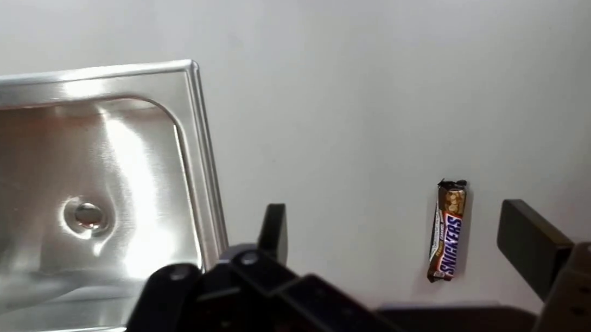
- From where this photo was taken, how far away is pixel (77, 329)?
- It's roughly 0.556 metres from the lens.
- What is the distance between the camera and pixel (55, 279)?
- About 0.629 metres from the camera.
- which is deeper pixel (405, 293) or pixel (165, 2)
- Pixel (405, 293), it's more distant.
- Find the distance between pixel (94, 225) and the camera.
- Somewhere near 0.599 metres.
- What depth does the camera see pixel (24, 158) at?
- Roughly 0.573 metres from the viewpoint.
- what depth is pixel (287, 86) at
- Roughly 0.434 metres.
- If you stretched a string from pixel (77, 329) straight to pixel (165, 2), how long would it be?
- Looks like 0.447 metres.
